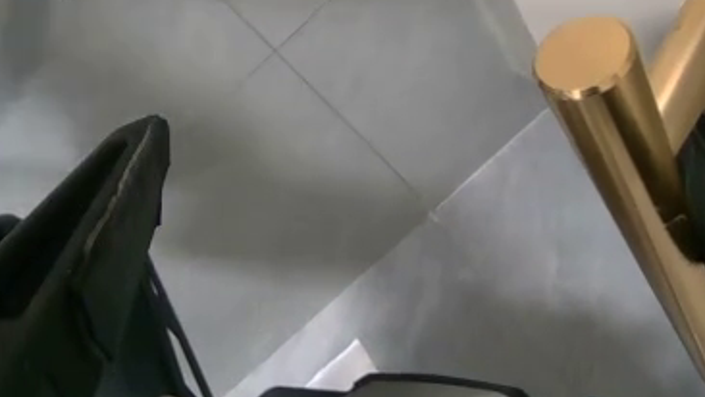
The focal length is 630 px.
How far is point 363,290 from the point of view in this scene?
979mm

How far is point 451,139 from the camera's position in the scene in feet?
2.721

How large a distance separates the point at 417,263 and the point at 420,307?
67mm

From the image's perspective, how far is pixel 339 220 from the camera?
87.7cm

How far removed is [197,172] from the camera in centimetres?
75.8

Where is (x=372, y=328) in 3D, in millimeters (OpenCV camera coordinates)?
(32, 191, 951)

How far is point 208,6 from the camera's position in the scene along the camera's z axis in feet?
2.034

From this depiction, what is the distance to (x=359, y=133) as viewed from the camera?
77.4 centimetres

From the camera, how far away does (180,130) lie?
71.2 cm

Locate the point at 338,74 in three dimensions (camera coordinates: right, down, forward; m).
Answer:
(-0.015, -0.140, 0.701)

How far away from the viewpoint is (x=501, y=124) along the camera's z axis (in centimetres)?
83.6

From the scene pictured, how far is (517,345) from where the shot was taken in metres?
0.810

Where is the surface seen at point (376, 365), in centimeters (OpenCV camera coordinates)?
(3.6, 23.6, 91.8)
